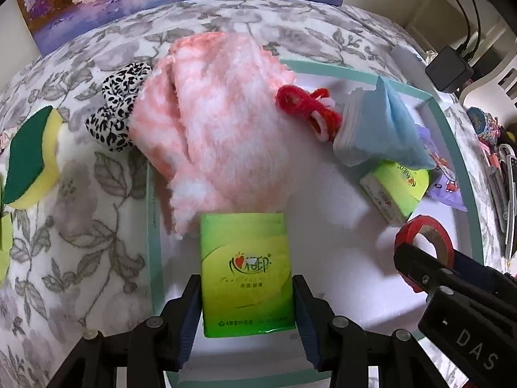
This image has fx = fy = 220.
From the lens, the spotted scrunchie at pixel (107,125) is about 11.3 cm away.
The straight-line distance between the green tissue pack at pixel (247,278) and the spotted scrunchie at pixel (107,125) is 12.8 cm.
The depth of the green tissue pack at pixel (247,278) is 10.2 cm.
